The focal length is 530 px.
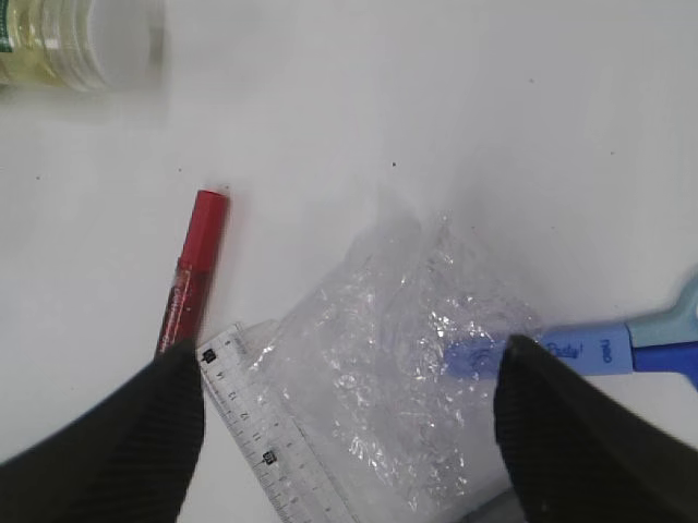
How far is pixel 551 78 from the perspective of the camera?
19.8 cm

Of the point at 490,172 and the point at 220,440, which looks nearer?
the point at 490,172

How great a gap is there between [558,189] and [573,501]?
0.137m

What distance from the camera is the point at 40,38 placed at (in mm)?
187

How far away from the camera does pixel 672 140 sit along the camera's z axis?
0.193 metres

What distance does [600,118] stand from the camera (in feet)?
0.645

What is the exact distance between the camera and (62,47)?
0.619 feet

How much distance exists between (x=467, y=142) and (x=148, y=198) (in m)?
0.136

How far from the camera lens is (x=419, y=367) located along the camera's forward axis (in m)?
0.217

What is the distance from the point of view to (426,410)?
0.715ft

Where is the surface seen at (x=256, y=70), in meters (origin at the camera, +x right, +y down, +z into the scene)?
(-0.039, -0.069, 0.219)

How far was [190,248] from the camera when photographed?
0.713 feet

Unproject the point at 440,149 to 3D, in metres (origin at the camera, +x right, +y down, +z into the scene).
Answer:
(0.034, -0.035, 0.208)

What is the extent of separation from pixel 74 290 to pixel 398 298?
0.147 metres

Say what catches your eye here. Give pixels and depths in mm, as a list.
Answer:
- red pen (191,278): 220 mm
- sheet (402,359): 218 mm

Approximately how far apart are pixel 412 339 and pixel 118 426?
5.83 inches
